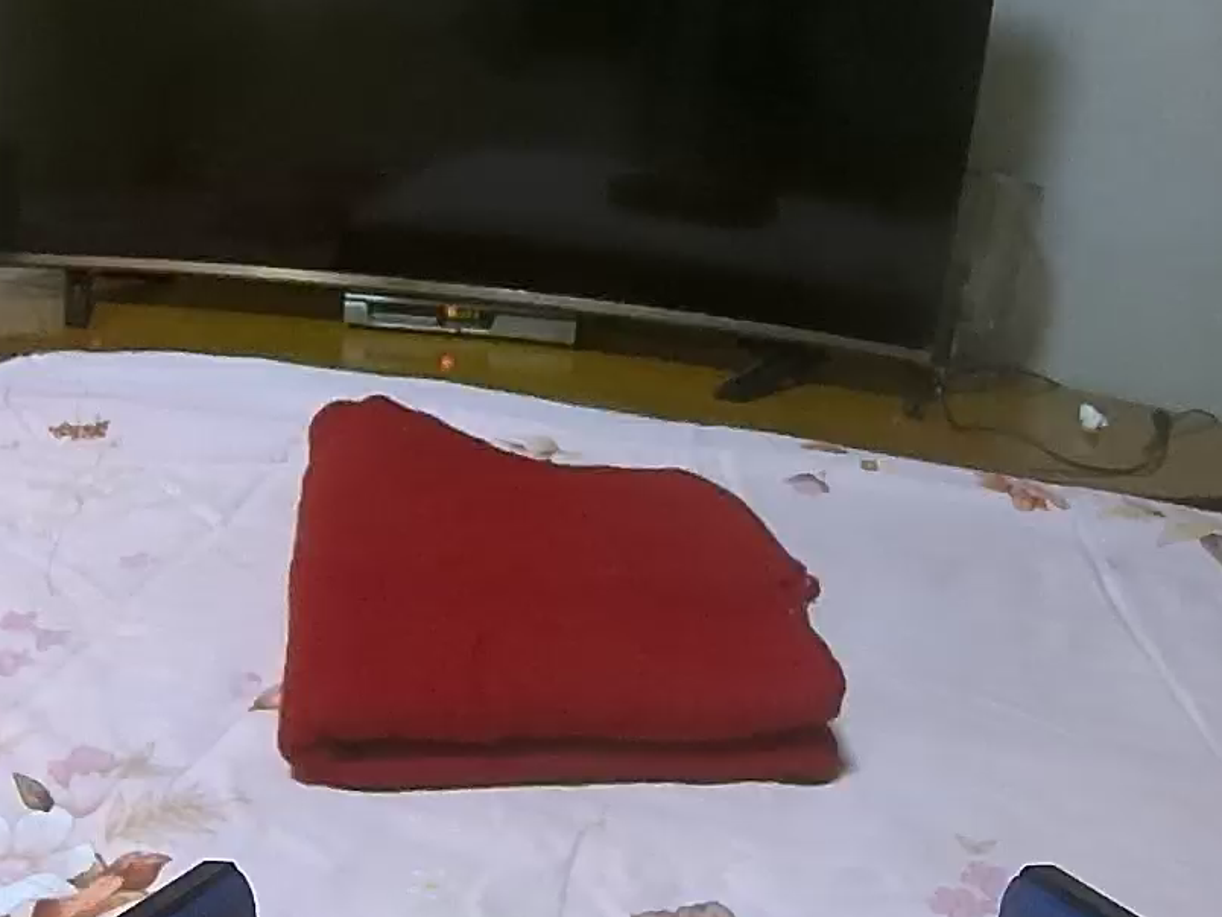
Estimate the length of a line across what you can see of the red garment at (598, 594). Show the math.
Real span ≈ 25.8 cm
Edge pixels: (288, 594), (816, 594)
Apparent span = 816 - 288 = 528 px
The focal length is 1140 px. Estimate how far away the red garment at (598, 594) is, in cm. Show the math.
Distance = focal length * real span / apparent span = 1140 * 25.8 / 528 = 55.7 cm
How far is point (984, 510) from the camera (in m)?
0.799
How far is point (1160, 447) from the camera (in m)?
1.261
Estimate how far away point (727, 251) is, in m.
1.190
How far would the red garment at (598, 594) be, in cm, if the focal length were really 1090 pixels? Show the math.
Distance = focal length * real span / apparent span = 1090 * 25.8 / 528 = 53.3 cm
